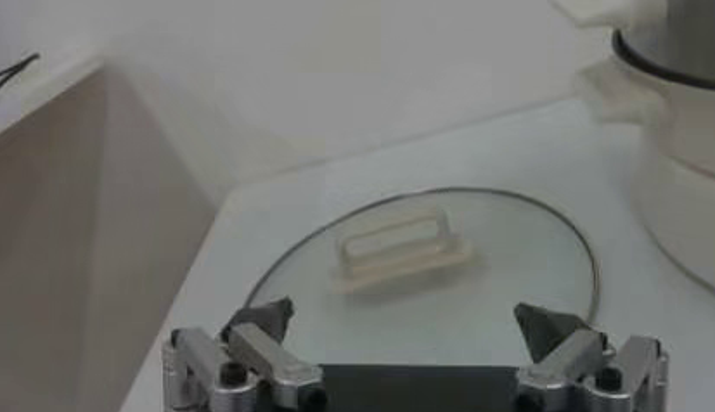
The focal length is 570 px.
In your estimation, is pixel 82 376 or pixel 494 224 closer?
pixel 494 224

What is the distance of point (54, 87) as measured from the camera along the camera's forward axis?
57.0 centimetres

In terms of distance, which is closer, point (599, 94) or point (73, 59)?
point (599, 94)

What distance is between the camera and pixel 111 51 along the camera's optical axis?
64.4 centimetres

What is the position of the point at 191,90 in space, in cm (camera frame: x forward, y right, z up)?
(66.3, -19.3, 13.4)

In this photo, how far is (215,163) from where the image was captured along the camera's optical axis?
2.328 ft

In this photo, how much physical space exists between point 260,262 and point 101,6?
0.339 metres

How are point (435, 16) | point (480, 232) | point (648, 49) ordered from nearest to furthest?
point (648, 49) < point (480, 232) < point (435, 16)

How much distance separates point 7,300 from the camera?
32.16 inches

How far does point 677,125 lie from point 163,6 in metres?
0.530

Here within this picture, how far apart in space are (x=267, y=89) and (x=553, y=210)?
356 millimetres

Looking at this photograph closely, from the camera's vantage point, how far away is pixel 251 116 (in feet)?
2.219

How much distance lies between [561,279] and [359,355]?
0.154m

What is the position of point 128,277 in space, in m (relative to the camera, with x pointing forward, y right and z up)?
(0.795, -0.310, -0.096)

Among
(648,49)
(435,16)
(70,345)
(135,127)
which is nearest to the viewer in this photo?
(648,49)

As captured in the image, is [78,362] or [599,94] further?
[78,362]

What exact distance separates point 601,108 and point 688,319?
13.9 cm

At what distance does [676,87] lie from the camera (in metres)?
0.281

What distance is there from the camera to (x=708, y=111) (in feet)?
0.897

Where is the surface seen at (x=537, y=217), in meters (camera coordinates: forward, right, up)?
(0.471, 0.151, -0.009)

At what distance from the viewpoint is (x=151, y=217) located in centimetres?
74.8

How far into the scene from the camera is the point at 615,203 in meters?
0.459

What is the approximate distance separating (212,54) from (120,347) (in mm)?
468
